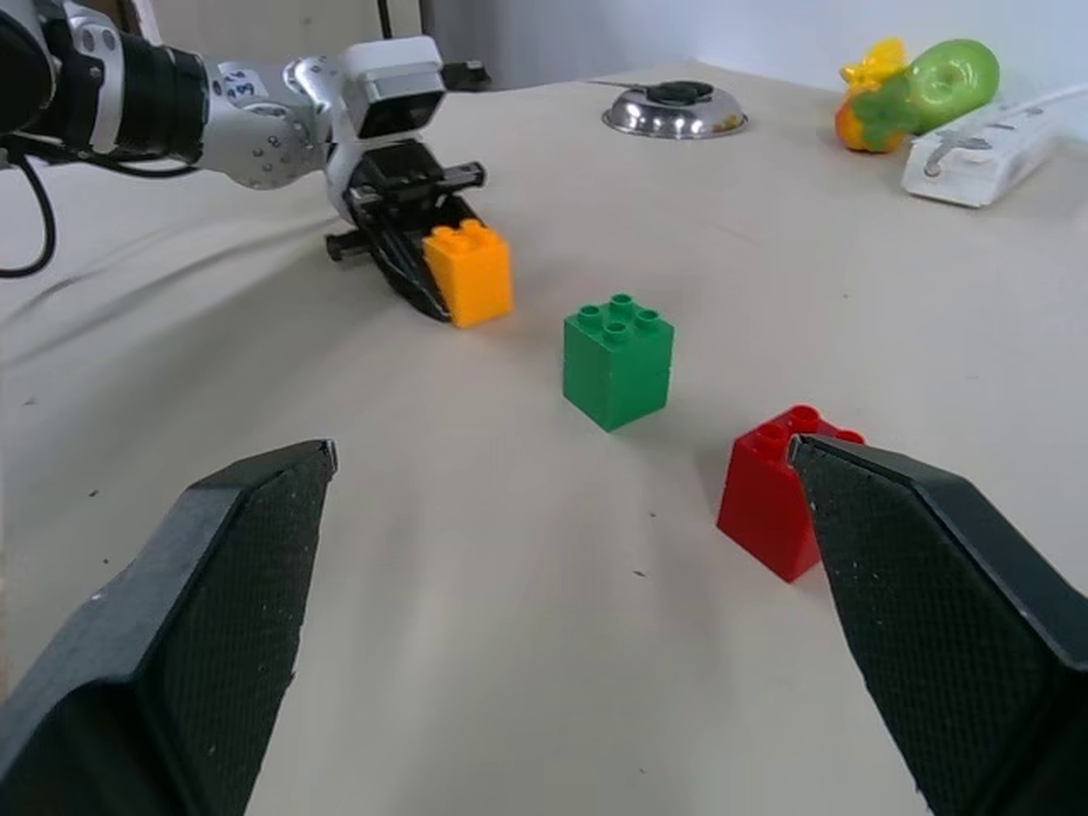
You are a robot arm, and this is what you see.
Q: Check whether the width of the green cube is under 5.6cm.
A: Yes.
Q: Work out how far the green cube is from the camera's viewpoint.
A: 25.2cm.
